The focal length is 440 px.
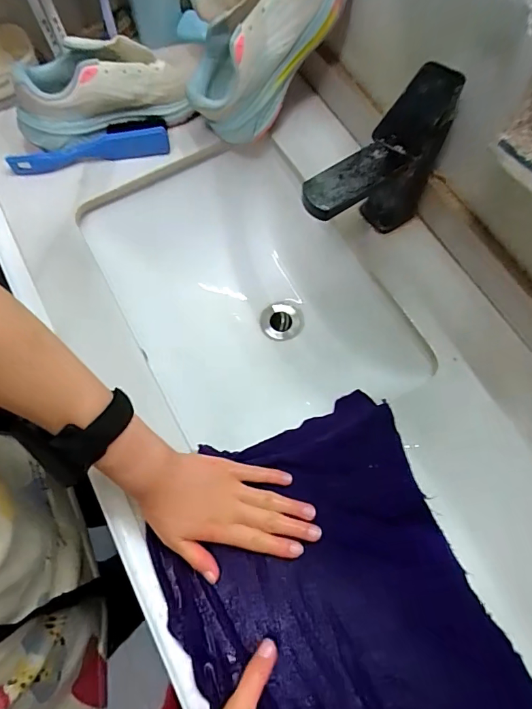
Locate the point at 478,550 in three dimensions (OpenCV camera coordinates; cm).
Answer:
(19.6, 18.1, 40.4)

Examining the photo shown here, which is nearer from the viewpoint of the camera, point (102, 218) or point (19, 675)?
point (19, 675)

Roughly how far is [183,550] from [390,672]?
20.4cm

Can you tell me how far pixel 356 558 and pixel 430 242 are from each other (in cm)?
34.1

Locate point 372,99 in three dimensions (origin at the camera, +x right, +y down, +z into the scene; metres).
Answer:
(0.128, -0.307, 0.527)

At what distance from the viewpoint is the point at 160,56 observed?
54.3 centimetres

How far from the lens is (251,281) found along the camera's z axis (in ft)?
2.122

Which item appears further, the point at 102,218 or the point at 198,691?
the point at 102,218

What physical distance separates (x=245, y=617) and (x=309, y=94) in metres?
0.598

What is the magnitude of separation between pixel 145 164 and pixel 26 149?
146mm

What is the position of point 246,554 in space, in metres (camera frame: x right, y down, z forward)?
(-0.018, 0.185, 0.405)

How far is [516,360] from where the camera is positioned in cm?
43.5

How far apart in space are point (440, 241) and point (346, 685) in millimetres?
437

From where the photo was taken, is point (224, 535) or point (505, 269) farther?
point (505, 269)

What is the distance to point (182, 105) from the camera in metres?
0.552

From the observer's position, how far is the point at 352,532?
411 millimetres

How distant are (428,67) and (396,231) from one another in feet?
0.576

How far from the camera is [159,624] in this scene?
38.4cm

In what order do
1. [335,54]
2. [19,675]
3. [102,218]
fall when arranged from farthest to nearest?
1. [102,218]
2. [335,54]
3. [19,675]

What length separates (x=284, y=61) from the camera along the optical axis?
0.493 m

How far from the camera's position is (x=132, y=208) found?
0.578 m

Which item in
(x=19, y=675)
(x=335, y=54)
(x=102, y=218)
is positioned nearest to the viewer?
(x=19, y=675)

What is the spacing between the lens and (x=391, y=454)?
434 mm
